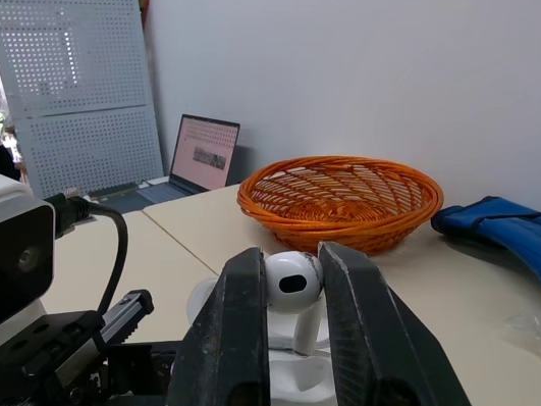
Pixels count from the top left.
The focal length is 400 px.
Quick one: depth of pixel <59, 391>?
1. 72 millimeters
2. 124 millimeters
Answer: 2
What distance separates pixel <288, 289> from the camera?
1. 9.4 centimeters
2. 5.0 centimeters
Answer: 1
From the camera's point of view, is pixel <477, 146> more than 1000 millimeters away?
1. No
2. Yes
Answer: 1
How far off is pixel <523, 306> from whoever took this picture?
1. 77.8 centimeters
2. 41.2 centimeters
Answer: 2
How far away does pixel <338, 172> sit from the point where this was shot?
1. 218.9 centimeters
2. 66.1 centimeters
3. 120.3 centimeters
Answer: 2
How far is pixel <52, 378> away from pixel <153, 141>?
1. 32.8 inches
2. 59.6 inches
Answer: 2
